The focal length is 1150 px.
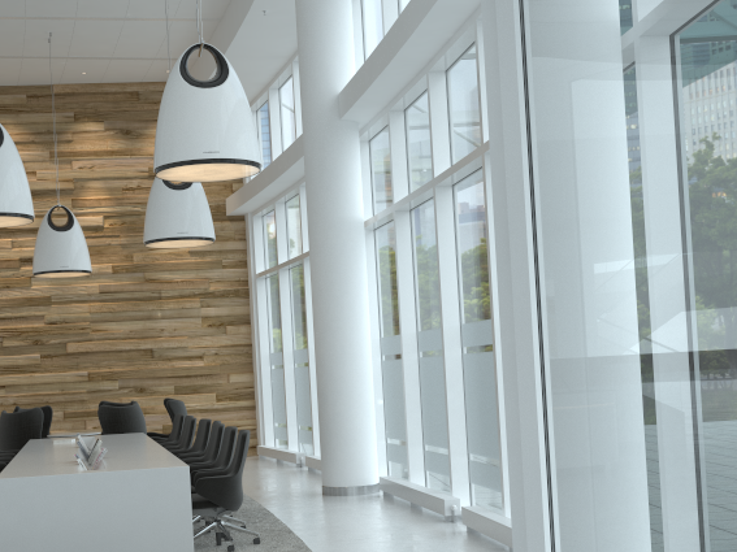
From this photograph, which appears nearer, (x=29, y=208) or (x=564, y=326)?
(x=564, y=326)

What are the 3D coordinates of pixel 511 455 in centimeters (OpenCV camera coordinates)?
(50, 63, 405)

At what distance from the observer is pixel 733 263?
140 inches

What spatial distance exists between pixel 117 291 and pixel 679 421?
17.1 metres

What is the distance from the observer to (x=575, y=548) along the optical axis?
3.86 meters

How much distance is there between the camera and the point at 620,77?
3815 mm

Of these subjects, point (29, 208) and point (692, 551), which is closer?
point (692, 551)

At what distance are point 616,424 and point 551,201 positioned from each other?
2.53ft

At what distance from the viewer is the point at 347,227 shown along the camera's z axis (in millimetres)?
13260

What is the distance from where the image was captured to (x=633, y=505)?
3.73 m

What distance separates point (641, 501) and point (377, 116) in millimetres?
9856

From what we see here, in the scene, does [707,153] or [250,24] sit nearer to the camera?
[707,153]

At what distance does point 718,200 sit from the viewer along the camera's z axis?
11.8 ft

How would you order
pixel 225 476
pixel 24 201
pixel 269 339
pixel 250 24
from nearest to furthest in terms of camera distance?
1. pixel 225 476
2. pixel 24 201
3. pixel 250 24
4. pixel 269 339

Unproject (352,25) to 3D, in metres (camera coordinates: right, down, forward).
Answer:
(-0.20, -2.92, 13.78)

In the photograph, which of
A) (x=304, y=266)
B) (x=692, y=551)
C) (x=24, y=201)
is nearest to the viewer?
(x=692, y=551)

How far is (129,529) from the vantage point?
8754 millimetres

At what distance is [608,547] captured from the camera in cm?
378

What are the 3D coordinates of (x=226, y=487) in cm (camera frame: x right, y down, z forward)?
(-114, 171, 919)

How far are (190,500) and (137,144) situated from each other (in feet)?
40.5

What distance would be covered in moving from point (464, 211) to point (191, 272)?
1029cm

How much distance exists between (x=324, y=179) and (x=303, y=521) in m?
4.19

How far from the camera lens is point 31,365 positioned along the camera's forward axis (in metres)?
19.5
